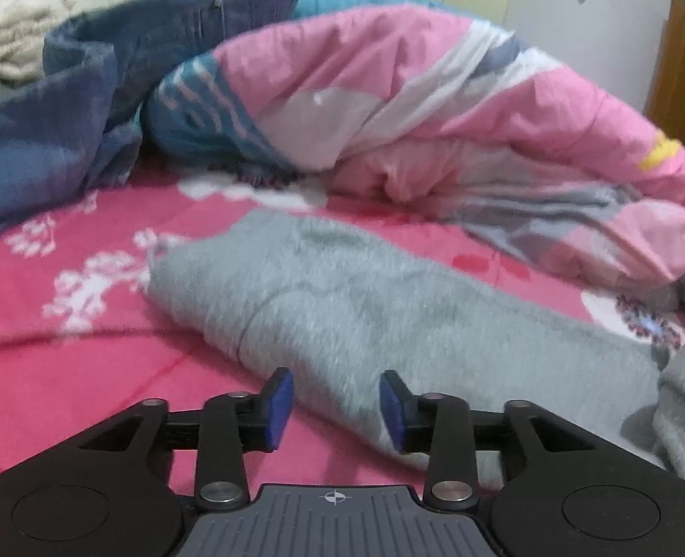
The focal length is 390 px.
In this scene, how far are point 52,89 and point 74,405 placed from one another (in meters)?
0.276

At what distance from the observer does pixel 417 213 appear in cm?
49.5

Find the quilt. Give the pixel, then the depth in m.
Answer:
(439,116), 0.407 m

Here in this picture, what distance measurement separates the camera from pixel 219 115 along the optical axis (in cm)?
38.7

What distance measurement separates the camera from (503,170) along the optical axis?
451mm

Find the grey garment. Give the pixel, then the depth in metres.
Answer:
(387,309), 0.232 metres

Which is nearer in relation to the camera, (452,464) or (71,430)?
(452,464)

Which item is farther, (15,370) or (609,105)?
(609,105)

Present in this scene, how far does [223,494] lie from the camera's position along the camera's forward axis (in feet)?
0.192

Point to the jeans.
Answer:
[126, 95]

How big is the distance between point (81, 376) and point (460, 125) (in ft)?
1.411

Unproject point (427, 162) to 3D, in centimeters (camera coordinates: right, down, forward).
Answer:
(10.1, -13.7, 44.1)

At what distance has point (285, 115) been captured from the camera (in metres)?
0.405

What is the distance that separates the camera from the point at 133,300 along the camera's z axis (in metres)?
0.222

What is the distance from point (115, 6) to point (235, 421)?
46.0 cm

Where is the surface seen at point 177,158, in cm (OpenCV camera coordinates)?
(-20.8, -15.3, 44.8)

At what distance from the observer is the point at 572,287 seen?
0.438m

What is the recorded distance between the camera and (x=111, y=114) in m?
0.354

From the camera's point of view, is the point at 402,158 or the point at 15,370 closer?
the point at 15,370

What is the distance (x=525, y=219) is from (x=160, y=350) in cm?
44.3
